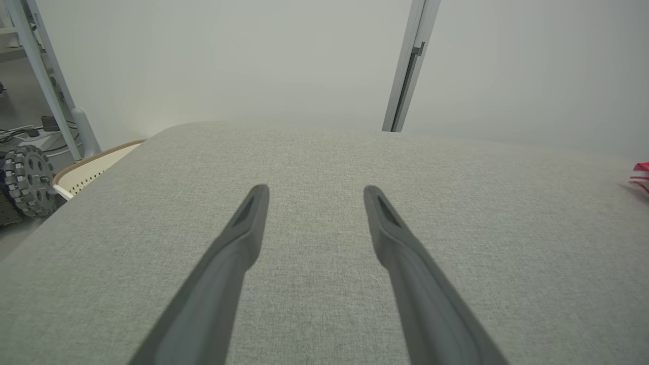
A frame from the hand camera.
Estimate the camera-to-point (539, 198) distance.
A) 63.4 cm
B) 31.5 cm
B
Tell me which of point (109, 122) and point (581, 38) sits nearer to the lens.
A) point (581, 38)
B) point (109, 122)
A
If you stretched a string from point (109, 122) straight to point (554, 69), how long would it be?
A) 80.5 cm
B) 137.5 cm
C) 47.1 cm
B
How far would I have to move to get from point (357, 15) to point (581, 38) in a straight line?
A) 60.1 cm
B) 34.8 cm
A
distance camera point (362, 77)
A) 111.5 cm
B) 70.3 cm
B
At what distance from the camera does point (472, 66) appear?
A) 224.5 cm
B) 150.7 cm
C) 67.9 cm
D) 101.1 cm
C
